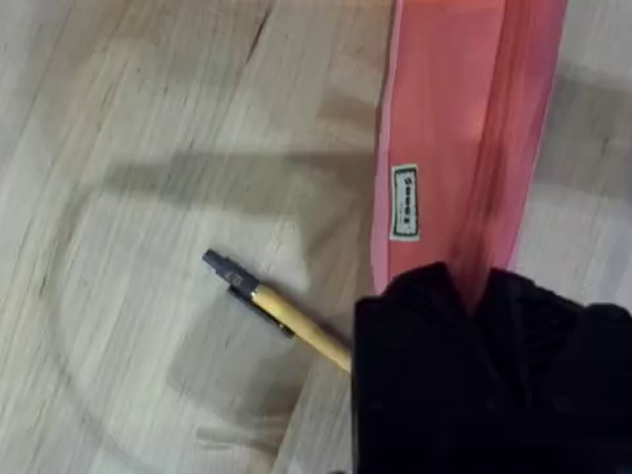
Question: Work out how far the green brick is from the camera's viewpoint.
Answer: Not visible

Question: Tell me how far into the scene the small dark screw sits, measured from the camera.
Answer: Not in frame

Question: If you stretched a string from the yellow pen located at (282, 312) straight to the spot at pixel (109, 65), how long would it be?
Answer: 158 mm

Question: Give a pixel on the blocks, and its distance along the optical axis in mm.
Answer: Blocks not visible

